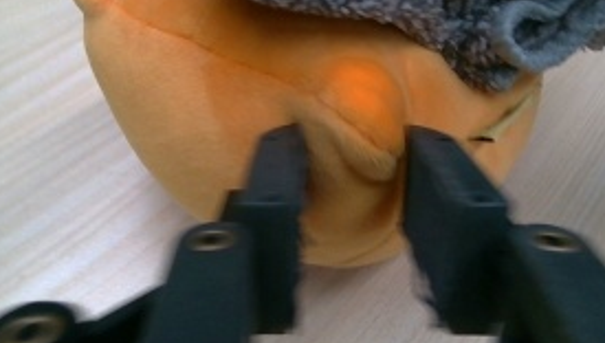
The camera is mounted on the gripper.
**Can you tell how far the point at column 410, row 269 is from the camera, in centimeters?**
Looks like 17.6 cm.

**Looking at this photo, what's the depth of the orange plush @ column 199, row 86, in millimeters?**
Around 105 mm.

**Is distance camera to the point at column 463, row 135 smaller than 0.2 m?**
yep

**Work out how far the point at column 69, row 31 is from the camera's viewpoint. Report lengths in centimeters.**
I'd say 23.1 cm.

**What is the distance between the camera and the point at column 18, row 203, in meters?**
Somewhere near 0.177 m.

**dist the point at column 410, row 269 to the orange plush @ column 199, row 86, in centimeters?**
About 10.9 cm.

